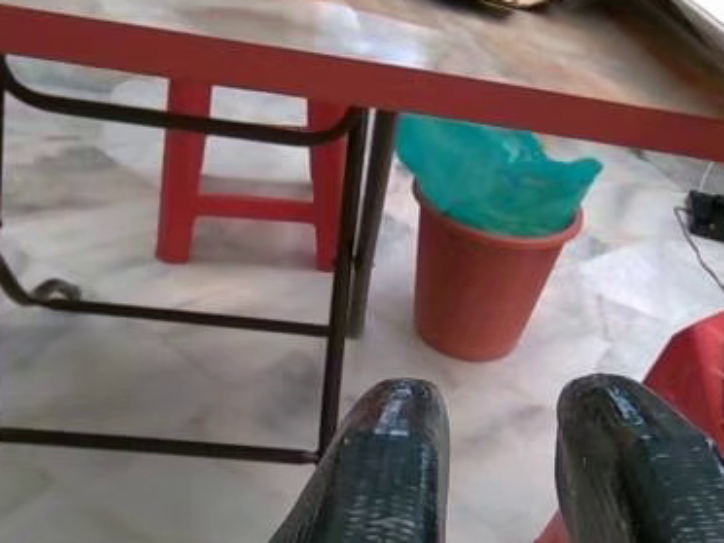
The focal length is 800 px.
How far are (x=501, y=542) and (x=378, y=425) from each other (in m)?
0.994

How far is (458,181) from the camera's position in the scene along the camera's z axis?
115.5cm

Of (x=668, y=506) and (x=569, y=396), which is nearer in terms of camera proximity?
(x=668, y=506)

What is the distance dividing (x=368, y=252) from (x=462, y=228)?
25.8 centimetres

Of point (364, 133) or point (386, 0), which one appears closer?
point (386, 0)

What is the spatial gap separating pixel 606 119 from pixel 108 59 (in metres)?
0.204

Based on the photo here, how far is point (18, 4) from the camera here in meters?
0.319

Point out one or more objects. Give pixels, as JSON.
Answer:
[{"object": "orange bin", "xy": [485, 252]}]

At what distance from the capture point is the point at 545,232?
116.0cm

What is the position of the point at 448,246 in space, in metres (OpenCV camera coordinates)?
(0.129, -0.036, 1.174)

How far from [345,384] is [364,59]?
2.979 feet

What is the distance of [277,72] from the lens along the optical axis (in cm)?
33.0

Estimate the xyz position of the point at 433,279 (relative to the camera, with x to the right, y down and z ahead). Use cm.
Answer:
(11.1, 1.3, 122.6)

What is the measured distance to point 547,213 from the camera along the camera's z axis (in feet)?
3.769

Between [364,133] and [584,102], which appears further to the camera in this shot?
[364,133]

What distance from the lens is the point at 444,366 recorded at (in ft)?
4.140

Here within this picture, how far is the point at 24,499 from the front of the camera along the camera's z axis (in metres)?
0.977

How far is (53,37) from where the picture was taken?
0.327 meters
